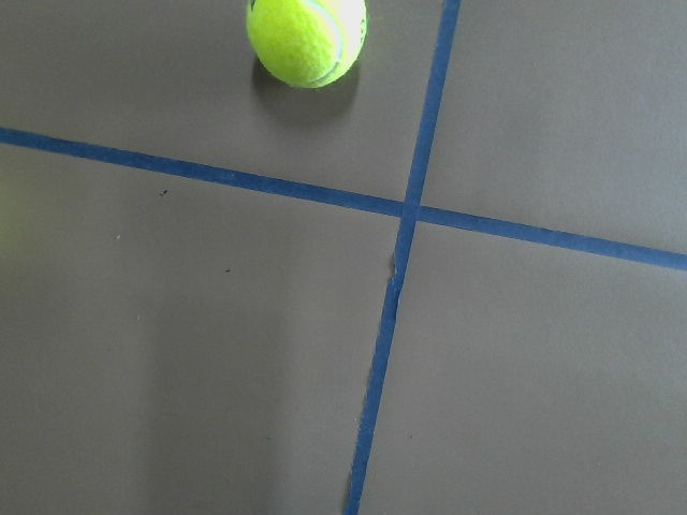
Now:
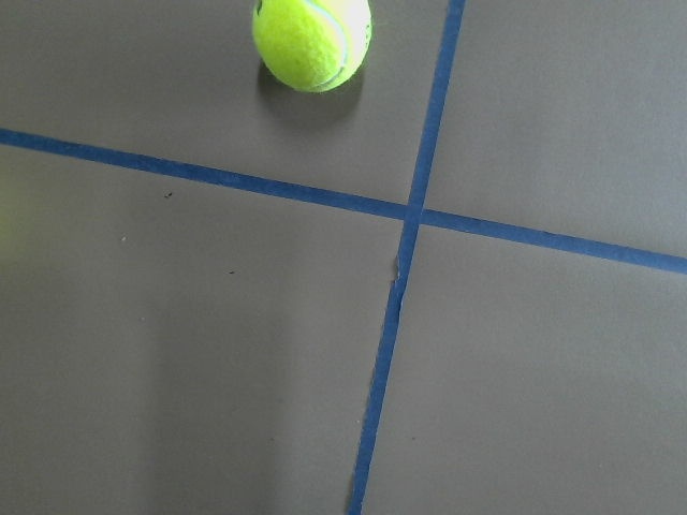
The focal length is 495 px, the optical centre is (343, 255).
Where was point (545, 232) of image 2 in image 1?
[543, 228]
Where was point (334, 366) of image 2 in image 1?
[331, 364]
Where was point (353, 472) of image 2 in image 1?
[351, 471]
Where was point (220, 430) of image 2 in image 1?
[217, 429]
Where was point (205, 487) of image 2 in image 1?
[202, 486]
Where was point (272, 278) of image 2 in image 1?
[268, 276]
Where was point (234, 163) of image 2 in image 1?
[229, 160]
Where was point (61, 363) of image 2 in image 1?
[56, 362]
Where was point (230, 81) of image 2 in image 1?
[225, 77]
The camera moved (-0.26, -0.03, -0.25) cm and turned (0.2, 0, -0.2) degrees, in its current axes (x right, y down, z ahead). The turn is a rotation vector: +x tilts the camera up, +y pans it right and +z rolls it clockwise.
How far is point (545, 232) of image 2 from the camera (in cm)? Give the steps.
Match in image 1: (543, 228)
Lens distortion: small
Corrected for the turn = (543, 228) rotated by (-0.2, 0, 0.2) degrees = (543, 230)
Parallax in x = 543 - 545 = -2 px, too small to triangulate
Depth by eye ≈ 32.6 cm
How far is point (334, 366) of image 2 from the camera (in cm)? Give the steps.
Match in image 1: (331, 364)
Lens distortion: small
Corrected for the turn = (331, 364) rotated by (-0.2, 0, 0.2) degrees = (331, 366)
Parallax in x = 331 - 334 = -3 px, too small to triangulate
Depth by eye ≈ 33.4 cm
